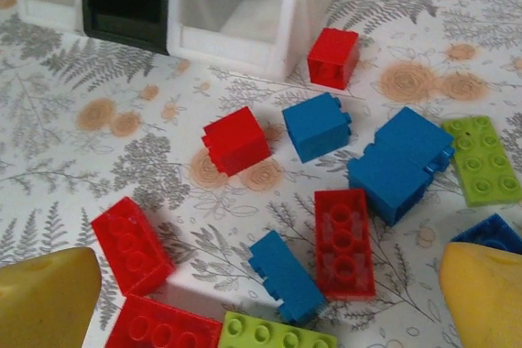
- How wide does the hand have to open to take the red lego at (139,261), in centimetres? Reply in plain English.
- Probably around 3.5 cm.
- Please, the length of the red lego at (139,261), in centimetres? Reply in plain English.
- 6.5 cm, roughly.
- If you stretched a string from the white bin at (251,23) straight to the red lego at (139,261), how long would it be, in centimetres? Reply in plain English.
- ~25.5 cm
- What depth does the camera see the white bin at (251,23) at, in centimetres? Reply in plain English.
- Around 37.9 cm.
